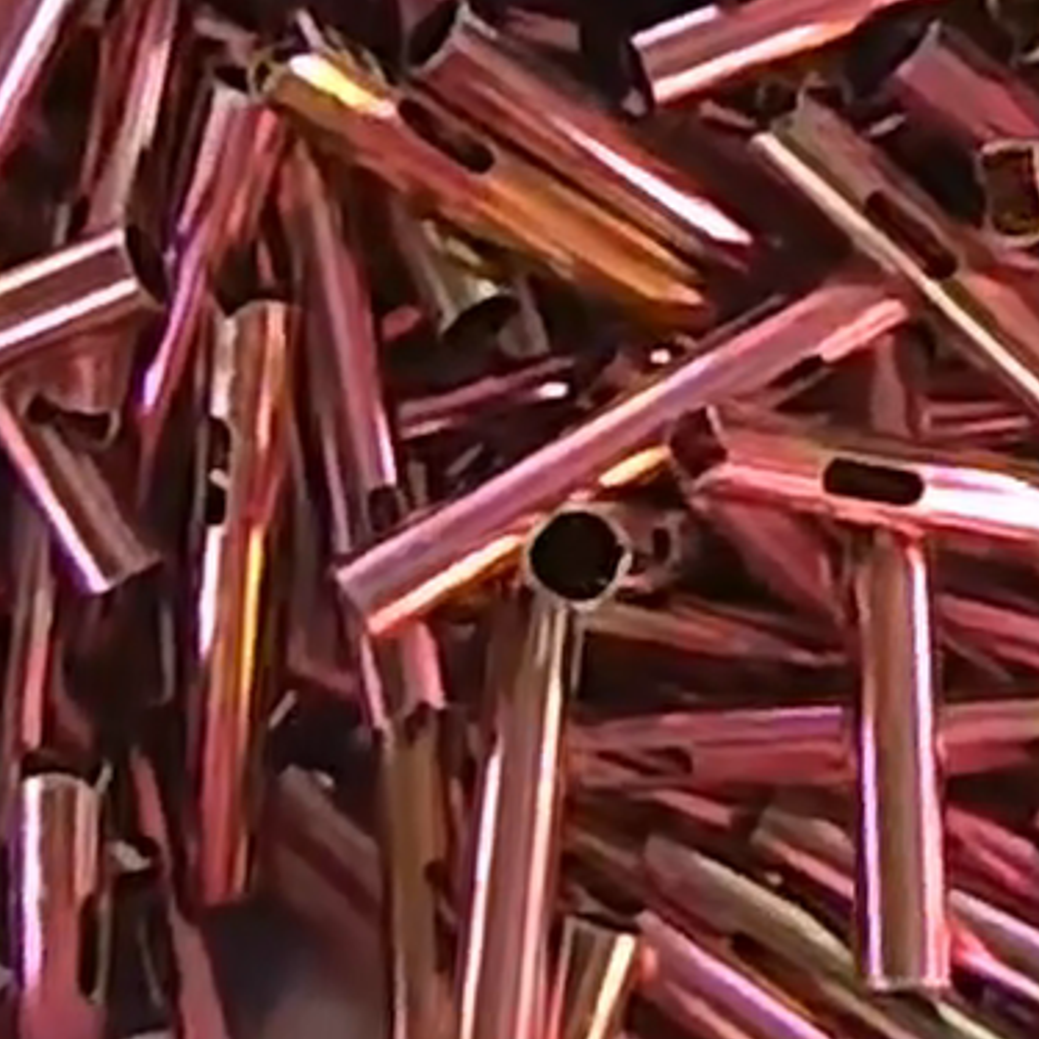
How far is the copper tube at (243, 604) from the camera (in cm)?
28.3
